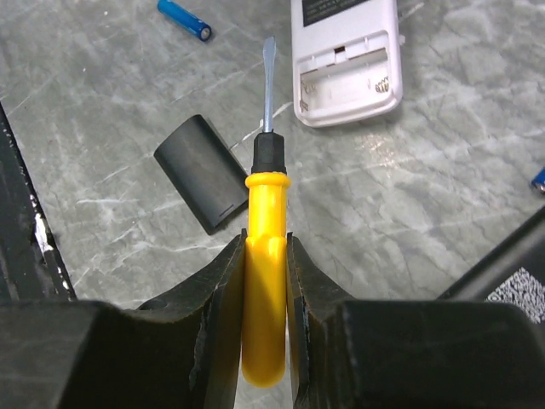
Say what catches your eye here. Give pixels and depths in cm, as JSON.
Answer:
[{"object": "flathead screwdriver", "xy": [266, 204], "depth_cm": 12.8}, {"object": "blue battery", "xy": [185, 20], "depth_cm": 21.0}, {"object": "black cover plate", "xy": [203, 172], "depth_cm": 19.3}]

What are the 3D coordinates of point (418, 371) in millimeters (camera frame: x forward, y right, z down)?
(30, 13, 15)

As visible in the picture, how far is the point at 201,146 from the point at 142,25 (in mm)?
110

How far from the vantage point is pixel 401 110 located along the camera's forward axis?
171 millimetres

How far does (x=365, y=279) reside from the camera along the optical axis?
16.8 cm

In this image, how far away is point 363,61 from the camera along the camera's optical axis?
163 mm

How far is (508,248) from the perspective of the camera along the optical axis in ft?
0.462

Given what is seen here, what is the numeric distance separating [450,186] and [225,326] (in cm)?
12.5

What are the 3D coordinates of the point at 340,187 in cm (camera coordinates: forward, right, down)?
(17.7, 3.2, -0.8)

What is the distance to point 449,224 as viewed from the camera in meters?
0.159

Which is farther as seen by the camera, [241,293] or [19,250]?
[19,250]

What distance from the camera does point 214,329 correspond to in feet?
0.265

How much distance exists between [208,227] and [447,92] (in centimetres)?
14.5

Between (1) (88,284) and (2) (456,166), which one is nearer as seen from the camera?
(2) (456,166)

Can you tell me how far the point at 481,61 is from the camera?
0.532ft

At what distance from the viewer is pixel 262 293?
122 millimetres

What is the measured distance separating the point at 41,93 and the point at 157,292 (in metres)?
0.185

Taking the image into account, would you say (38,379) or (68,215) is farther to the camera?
(68,215)
